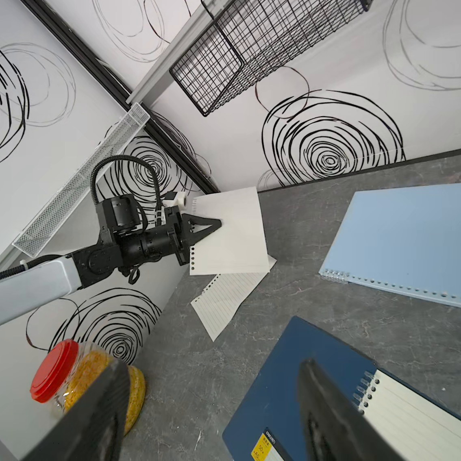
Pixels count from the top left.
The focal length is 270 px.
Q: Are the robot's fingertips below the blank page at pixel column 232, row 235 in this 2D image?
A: Yes.
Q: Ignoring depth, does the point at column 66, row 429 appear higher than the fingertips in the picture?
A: No.
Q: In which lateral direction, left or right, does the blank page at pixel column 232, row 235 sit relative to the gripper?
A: Right, judging by the image.
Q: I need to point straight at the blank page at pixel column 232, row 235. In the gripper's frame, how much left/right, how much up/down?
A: Shift 1.4 in right and 6.9 in down.
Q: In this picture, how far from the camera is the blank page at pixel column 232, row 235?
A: 20.4 in or so.
